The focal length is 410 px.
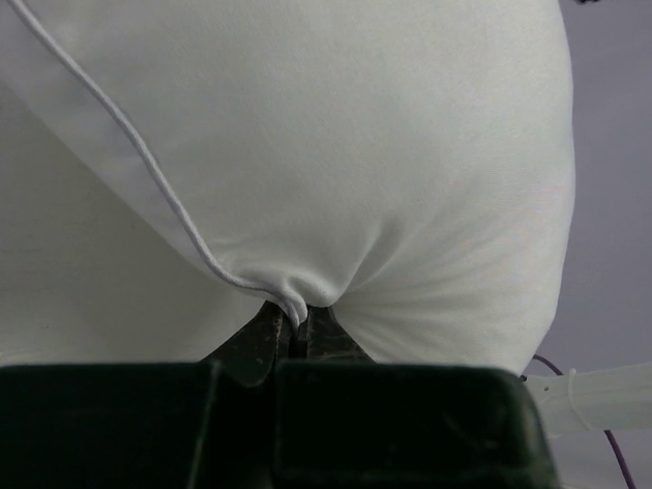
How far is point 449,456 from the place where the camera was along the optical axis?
3.0cm

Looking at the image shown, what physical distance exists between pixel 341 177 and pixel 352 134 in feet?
0.04

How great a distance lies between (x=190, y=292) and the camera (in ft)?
0.97

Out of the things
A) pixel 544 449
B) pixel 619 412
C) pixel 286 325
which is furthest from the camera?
pixel 619 412

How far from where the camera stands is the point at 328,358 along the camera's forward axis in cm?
8.0

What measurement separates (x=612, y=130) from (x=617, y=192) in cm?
10.7

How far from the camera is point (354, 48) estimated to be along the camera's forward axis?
0.383 ft

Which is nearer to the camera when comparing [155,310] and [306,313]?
[306,313]

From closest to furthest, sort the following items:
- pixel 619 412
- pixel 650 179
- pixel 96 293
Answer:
pixel 96 293 → pixel 619 412 → pixel 650 179

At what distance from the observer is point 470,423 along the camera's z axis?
0.104 feet

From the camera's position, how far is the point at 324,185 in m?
0.12

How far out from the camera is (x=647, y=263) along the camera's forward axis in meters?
0.69

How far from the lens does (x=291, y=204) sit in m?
0.11

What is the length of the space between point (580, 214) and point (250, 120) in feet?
2.60

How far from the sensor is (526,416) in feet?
0.11

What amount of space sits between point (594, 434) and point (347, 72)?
34.31 inches

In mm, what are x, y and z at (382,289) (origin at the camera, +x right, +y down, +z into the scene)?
(19, 15, 135)

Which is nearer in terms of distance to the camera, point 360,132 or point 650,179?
point 360,132

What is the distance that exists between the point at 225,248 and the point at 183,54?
5.1 cm

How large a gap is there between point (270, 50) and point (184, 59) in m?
0.02

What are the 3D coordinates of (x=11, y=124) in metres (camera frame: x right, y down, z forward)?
(-0.170, -0.065, 0.214)

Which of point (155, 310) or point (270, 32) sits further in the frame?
point (155, 310)

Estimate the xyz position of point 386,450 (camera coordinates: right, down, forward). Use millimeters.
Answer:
(5, 16, 30)
